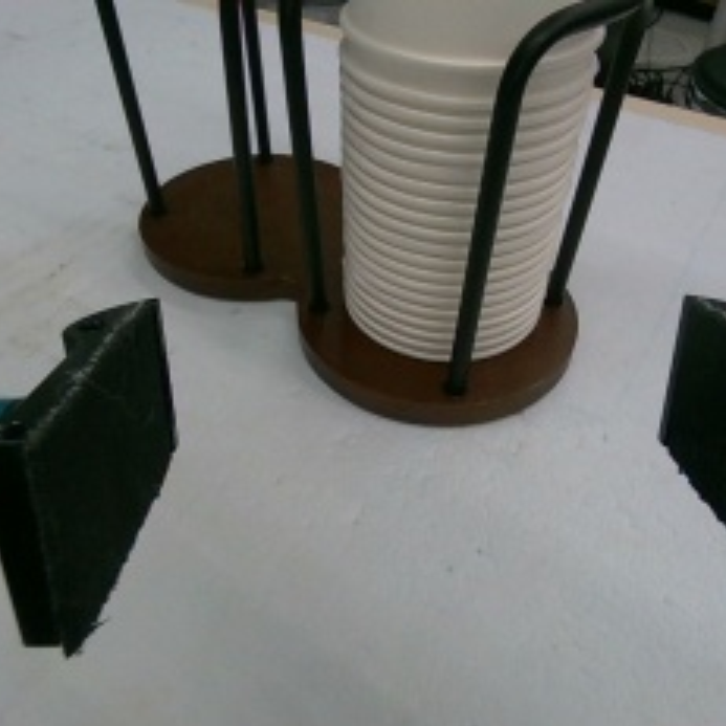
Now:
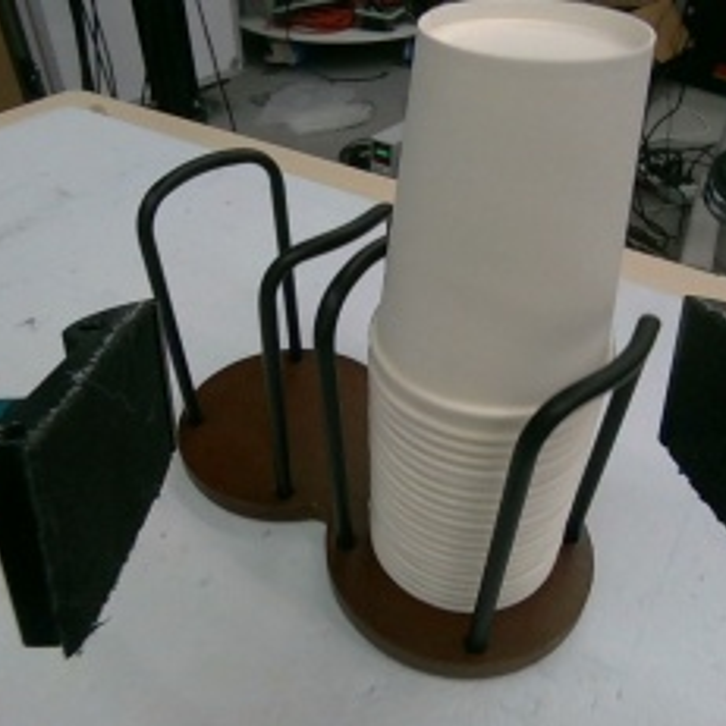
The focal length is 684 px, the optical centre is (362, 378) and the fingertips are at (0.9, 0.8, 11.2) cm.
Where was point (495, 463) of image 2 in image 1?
[472, 141]
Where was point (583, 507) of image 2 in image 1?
[565, 269]
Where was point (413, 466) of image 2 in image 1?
[382, 163]
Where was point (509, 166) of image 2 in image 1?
out of view
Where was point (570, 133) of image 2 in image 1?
out of view
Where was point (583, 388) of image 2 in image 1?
[568, 14]
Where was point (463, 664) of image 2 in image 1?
[442, 404]
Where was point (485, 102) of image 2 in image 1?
out of view
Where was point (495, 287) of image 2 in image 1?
out of view
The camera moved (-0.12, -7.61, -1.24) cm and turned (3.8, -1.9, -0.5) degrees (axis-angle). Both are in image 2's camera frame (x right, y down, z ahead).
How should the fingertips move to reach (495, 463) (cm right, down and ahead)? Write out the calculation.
In image 1: (472, 141)
Lens distortion: small
Without the rotation = (472, 141) rotated by (-3.8, 1.9, 0.5) degrees = (495, 191)
Shift in y = 191 - 463 = -272 px
Pixels from centre = 191 - 378 = -187 px
Depth = (focal length * move down - pixels from centre * move ahead) / shift = (684 * (-7.61) - (-187) * (-1.24)) / (-272) = (-5205.24 - 231.88) / (-272) = -5437.12 / (-272) = 20.0 cm
Right of the camera = (x - centre x) * depth / focal length = (495 - 362) * 20.0 / 684 = 3.9 cm
Down from the camera = (y - centre y) * depth / focal length = (463 - 378) * 20.0 / 684 = 2.5 cm
From the fingertips = (right, down, depth) - fingertips = (3.9, 2.5, 20.0) - (0.9, 0.8, 11.2) = (3.0, 1.7, 8.8) cm
Would closing now pinch that exact spot? no
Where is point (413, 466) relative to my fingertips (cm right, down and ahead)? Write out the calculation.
In image 1: (382, 163)
Lens distortion: small
Without the rotation = (382, 163) rotated by (-3.8, 1.9, 0.5) degrees = (406, 212)
Shift in y = 212 - 466 = -254 px
Pixels from centre = 212 - 378 = -166 px
Depth = (focal length * move down - pixels from centre * move ahead) / shift = (684 * (-7.61) - (-166) * (-1.24)) / (-254) = (-5205.24 - 205.84) / (-254) = -5411.08 / (-254) = 21.3 cm
Right of the camera = (x - centre x) * depth / focal length = (413 - 362) * 21.3 / 684 = 1.6 cm
Down from the camera = (y - centre y) * depth / focal length = (466 - 378) * 21.3 / 684 = 2.7 cm
From the fingertips = (right, down, depth) - fingertips = (1.6, 2.7, 21.3) - (0.9, 0.8, 11.2) = (0.7, 1.9, 10.1) cm
Would closing now pinch that exact spot? no
